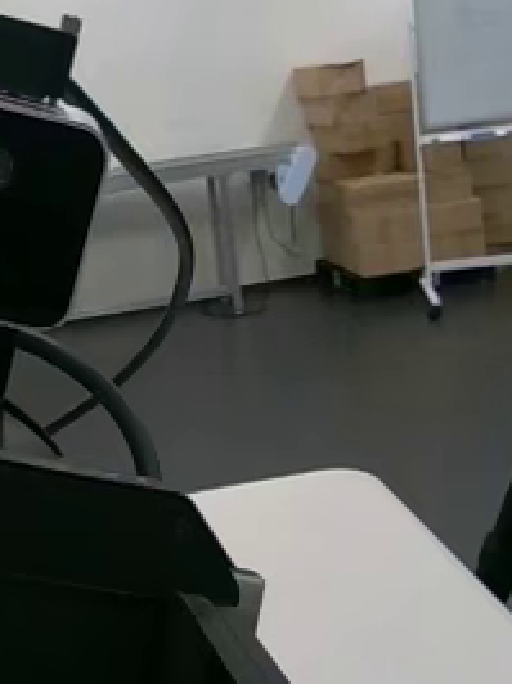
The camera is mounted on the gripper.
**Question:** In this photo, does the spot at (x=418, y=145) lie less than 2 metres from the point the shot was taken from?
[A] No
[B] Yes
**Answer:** A

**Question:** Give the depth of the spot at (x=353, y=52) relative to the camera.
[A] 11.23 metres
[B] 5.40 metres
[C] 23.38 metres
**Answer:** B

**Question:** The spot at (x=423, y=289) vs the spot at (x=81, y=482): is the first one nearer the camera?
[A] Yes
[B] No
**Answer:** B

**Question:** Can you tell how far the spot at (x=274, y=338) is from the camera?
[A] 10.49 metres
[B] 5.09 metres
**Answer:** B

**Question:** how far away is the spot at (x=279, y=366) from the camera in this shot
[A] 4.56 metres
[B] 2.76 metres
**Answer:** A

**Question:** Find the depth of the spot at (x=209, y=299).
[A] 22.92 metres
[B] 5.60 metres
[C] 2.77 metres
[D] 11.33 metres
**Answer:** B

